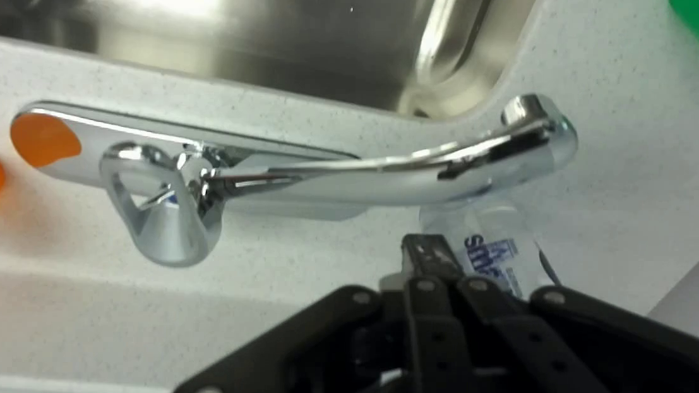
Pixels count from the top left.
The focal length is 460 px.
Question: Give me the range from the camera to the spot at 281,244. I need it in cm. Roughly is fine.
Answer: 39 cm

Question: camera to the spot at 3,146 distance pls
I need it in cm. Roughly is fine.
Answer: 32 cm

Question: Find the distance between the spot at 319,358 and the camera. I need it in cm. Roughly is fine.
Answer: 10 cm

Question: The spot at 638,192 is how far from the camera (cm)? Roughly is fine.
Answer: 38 cm

Question: Check whether the distance from the camera to the spot at 95,318 exceeds 19 cm.
Answer: Yes

Question: Please compute the straight-line distance between the spot at 105,349 and the spot at 24,370. I need it in cm. Roughly is fine.
Answer: 5 cm

Question: Tell me if the spot at 105,349 is nearer to the camera than 20 cm.
Answer: No

Question: Depth to the spot at 24,370, please. I need it in cm. Roughly is fine.
Answer: 33 cm

